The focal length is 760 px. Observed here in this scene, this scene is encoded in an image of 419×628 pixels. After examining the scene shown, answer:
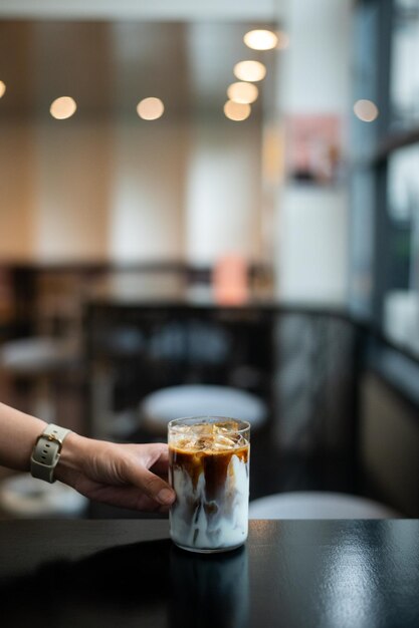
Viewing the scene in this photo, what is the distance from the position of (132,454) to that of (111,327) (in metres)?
2.86

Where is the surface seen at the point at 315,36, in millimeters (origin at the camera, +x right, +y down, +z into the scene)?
(554, -1460, 4008)

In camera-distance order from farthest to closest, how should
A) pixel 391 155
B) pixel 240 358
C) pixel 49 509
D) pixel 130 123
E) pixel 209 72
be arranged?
pixel 130 123 > pixel 209 72 > pixel 240 358 > pixel 391 155 > pixel 49 509

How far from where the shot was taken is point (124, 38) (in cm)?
535

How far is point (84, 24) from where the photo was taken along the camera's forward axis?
451 centimetres

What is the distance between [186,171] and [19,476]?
21.4 ft

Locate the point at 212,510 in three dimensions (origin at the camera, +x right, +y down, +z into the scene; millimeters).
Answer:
(3, 225, 875)

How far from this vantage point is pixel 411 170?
3.13 m

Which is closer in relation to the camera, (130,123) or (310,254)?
(310,254)

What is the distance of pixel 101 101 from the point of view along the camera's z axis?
27.9ft

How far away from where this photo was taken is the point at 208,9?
4316 millimetres

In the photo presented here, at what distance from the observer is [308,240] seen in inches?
162

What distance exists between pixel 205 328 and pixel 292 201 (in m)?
0.88

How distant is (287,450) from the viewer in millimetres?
3955

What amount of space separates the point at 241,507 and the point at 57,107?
852cm

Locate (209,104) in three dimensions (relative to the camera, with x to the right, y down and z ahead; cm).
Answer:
(0, -242, 880)

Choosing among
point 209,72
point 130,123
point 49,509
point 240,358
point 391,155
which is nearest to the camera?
point 49,509

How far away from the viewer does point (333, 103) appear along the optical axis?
13.3ft

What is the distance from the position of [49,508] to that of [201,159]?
23.9ft

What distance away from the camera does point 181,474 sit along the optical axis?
89cm

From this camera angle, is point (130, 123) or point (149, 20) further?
point (130, 123)

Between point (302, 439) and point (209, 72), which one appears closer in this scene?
point (302, 439)

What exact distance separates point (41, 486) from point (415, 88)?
2114 millimetres
